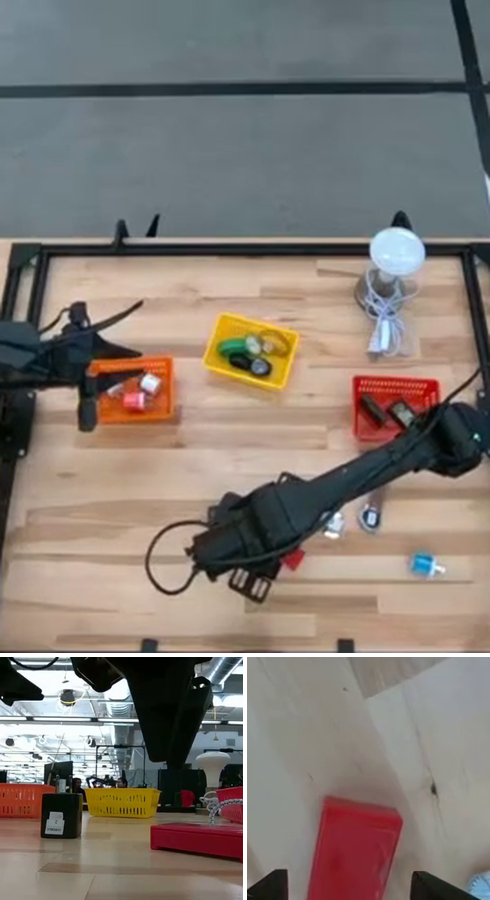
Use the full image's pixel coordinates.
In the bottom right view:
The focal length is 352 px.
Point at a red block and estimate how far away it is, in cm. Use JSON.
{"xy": [351, 864], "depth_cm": 15.5}
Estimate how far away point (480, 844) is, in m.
0.167
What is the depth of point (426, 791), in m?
0.159
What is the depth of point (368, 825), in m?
0.149
